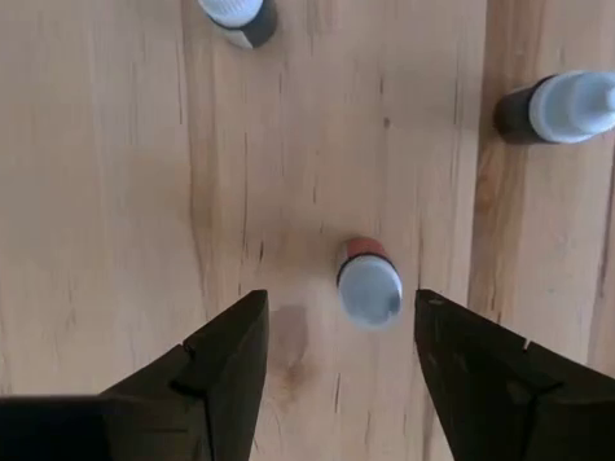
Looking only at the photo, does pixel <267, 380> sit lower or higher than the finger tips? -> lower
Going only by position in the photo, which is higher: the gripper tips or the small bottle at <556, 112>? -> the small bottle at <556, 112>
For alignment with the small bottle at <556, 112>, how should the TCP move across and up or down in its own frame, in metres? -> right: 0.052 metres / up: 0.048 metres
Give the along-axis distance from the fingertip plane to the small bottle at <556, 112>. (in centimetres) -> 1.2 centimetres
